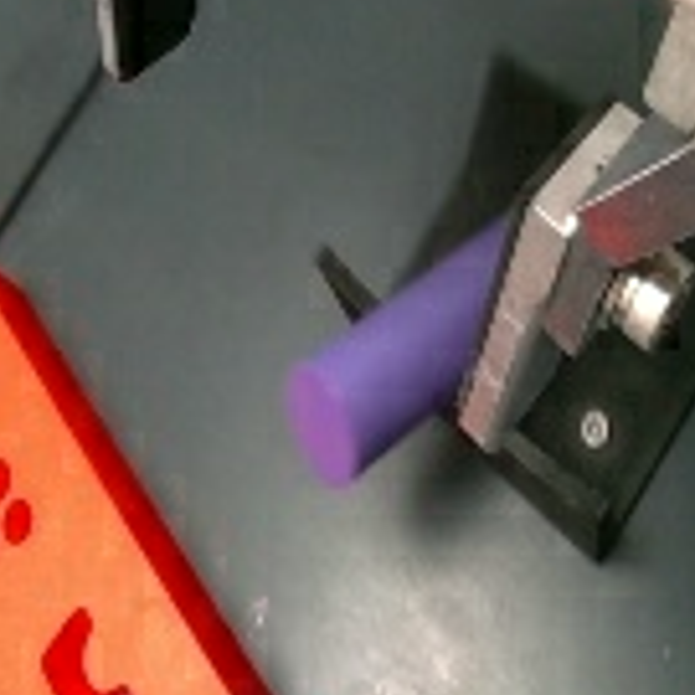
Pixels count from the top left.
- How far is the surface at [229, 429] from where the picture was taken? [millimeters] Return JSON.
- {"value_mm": 377}
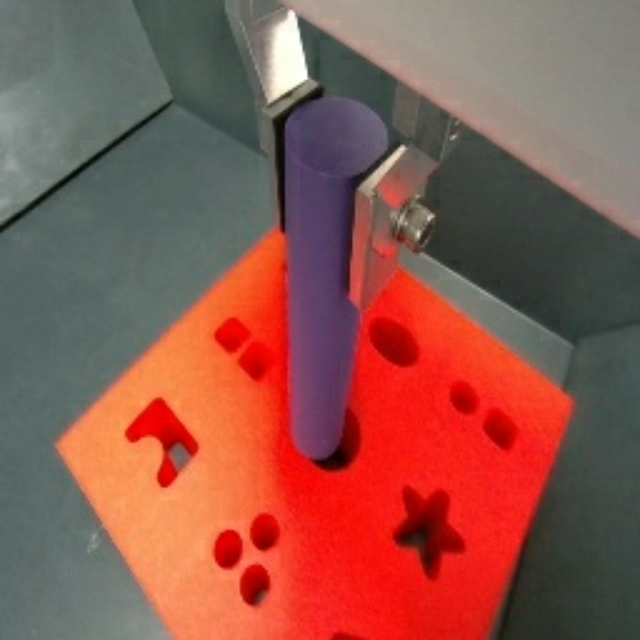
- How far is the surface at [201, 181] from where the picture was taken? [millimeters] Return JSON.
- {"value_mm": 425}
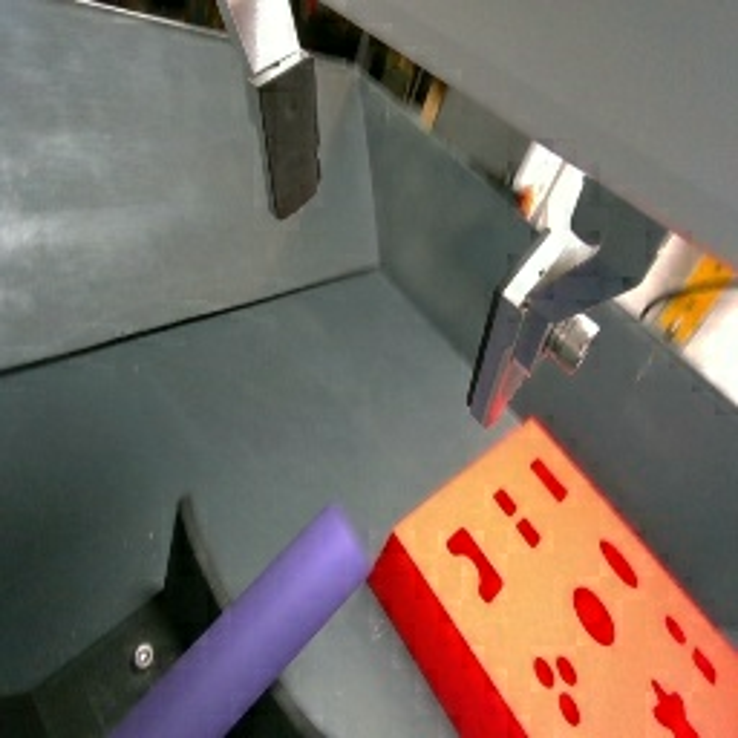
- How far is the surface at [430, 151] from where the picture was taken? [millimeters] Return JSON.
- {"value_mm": 587}
